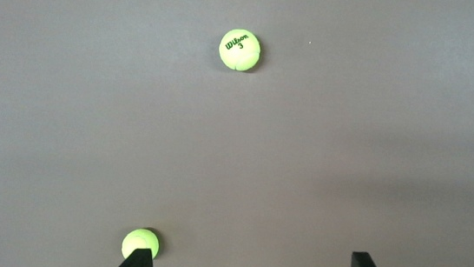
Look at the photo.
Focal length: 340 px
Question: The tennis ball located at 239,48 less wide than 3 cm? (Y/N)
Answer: N

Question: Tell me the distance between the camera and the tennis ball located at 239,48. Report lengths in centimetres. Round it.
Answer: 55 cm

